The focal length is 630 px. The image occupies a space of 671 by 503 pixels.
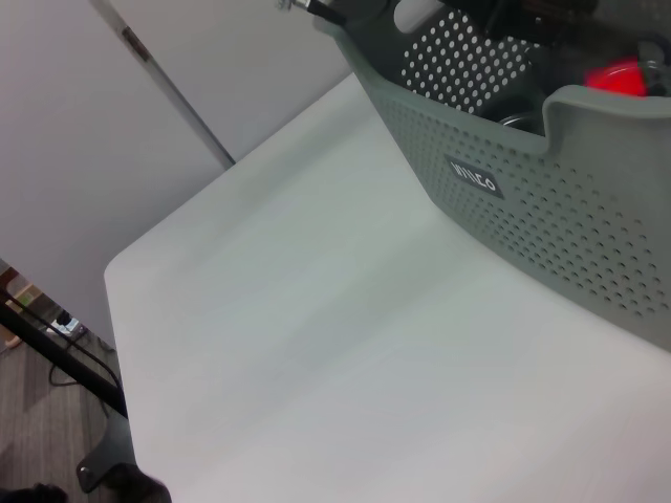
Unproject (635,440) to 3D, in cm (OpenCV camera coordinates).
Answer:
(15.6, 9.8, 34.0)

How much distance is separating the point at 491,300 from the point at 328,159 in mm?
327

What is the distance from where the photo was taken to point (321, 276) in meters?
0.581

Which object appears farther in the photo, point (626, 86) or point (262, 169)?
point (262, 169)

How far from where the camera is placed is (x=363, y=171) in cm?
66.8

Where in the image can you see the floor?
(31, 461)

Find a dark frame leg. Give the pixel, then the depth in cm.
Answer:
[63, 362], 143.5 cm

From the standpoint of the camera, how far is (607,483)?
332 millimetres

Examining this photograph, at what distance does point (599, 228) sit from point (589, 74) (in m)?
0.264

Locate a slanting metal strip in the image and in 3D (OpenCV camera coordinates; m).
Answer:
[169,88], at (-0.216, -0.210, 0.803)

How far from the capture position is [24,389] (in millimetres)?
2423

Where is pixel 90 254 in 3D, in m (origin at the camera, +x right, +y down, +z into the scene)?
(-0.348, -0.002, 0.888)

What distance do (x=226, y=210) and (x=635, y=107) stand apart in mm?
597

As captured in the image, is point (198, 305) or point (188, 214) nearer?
point (198, 305)

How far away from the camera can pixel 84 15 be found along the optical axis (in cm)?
72.1

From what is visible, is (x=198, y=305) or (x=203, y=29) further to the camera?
(x=203, y=29)

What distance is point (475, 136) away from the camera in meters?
0.351

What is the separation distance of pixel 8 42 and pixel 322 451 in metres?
0.579

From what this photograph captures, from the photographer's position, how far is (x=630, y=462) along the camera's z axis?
0.334m

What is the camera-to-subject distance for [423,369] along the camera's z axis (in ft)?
1.463
